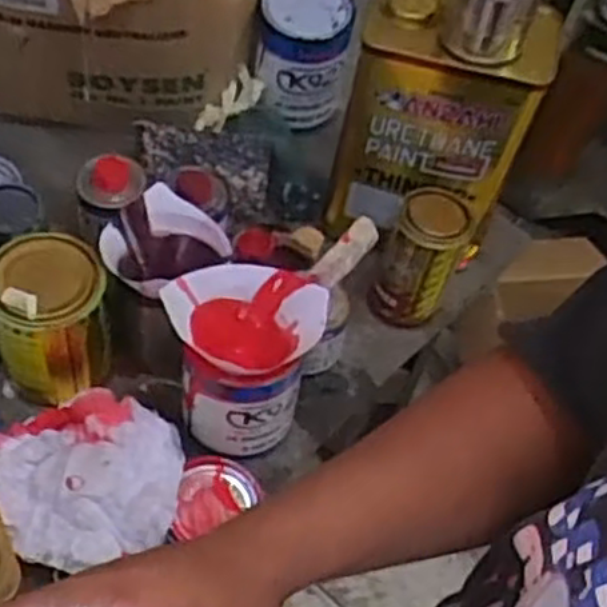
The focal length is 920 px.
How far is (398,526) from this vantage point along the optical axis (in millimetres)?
432

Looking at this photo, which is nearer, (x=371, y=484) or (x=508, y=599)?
(x=508, y=599)

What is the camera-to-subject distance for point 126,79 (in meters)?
1.027

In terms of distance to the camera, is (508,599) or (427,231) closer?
(508,599)

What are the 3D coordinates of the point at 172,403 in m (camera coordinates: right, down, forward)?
(-0.131, 0.100, 0.910)

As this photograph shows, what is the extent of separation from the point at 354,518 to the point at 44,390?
0.507 m

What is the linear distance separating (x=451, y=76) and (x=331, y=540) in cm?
55.3

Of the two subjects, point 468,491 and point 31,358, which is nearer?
point 468,491

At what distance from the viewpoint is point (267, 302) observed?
31.58 inches

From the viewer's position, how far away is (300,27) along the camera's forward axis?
1035 millimetres

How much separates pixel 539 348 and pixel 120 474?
0.420 m

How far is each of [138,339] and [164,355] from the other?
33 millimetres

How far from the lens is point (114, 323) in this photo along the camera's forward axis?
85.0 centimetres

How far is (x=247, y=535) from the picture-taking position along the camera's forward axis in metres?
0.387

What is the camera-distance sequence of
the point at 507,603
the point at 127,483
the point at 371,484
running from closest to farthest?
1. the point at 507,603
2. the point at 371,484
3. the point at 127,483

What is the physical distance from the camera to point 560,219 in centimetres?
220.2

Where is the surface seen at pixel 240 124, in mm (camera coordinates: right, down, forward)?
(-76, -207, 1108)

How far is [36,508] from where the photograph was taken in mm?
744

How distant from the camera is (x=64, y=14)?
942mm

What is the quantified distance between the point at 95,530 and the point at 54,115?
20.85 inches

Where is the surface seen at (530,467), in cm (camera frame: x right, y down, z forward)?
(10.6, 7.8, 44.1)

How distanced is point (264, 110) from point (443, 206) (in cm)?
29.6

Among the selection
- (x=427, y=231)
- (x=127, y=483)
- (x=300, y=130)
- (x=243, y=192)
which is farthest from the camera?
(x=300, y=130)
